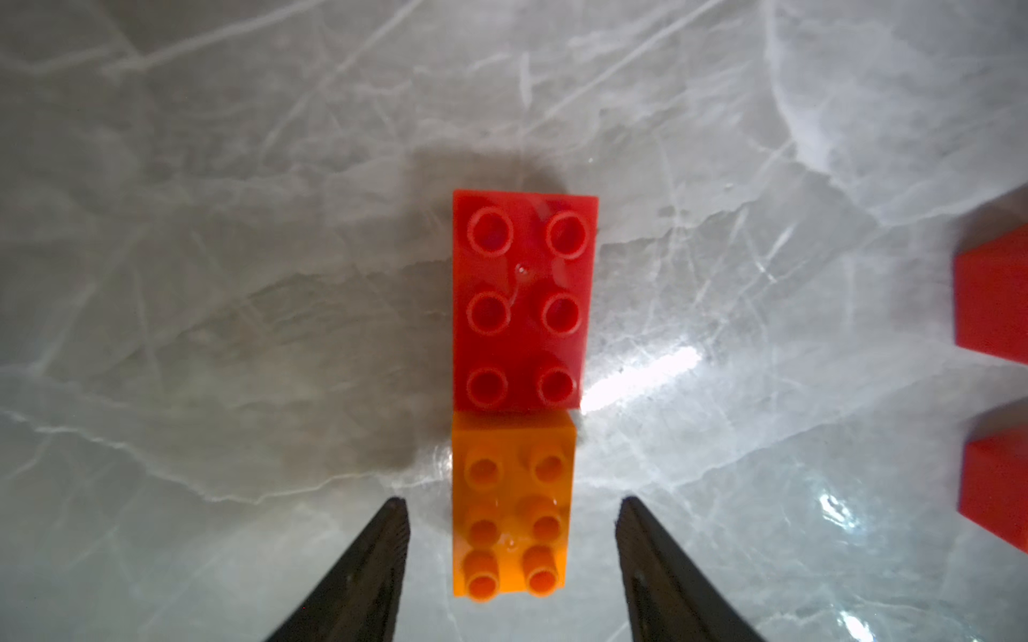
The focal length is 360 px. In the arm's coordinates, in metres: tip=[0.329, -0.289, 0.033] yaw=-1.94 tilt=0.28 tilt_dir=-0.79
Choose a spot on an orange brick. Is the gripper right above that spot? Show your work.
Orange brick: pixel (511, 517)
Where the gripper would land: (511, 521)
Offset right in the image ≈ 0.001 m
Offset up in the image ≈ 0.001 m
Image right, in the arm's axes = (cos(yaw), sin(yaw)) = (cos(-1.94), sin(-1.94)) = (-0.361, -0.933)
Image up, in the arm's axes = (-sin(yaw), cos(yaw)) = (0.933, -0.361)
Move = offset right × image right + offset up × image up = 0.001 × (-0.361, -0.933) + 0.001 × (0.933, -0.361) = (0.001, -0.001) m
Goal = tip + move = (0.329, -0.289) + (0.001, -0.001) = (0.330, -0.290) m
Distance to move = √(0.001² + (-0.001)²) = 0.001 m
Lined up (within 0.02 m)? 0.001 < 0.02, so yes
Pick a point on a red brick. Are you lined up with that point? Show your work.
Red brick: pixel (526, 300)
Where the gripper would land: (511, 521)
Offset right in the image ≈ 0.003 m
Offset up in the image ≈ 0.056 m
Image right, in the arm's axes = (cos(yaw), sin(yaw)) = (cos(-1.94), sin(-1.94)) = (-0.361, -0.933)
Image up, in the arm's axes = (-sin(yaw), cos(yaw)) = (0.933, -0.361)
Move = offset right × image right + offset up × image up = 0.003 × (-0.361, -0.933) + 0.056 × (0.933, -0.361) = (0.051, -0.023) m
Goal = tip + move = (0.329, -0.289) + (0.051, -0.023) = (0.380, -0.312) m
Distance to move = √(0.051² + (-0.023)²) = 0.056 m
Lined up (within 0.02 m)? 0.056 ≥ 0.02, so no
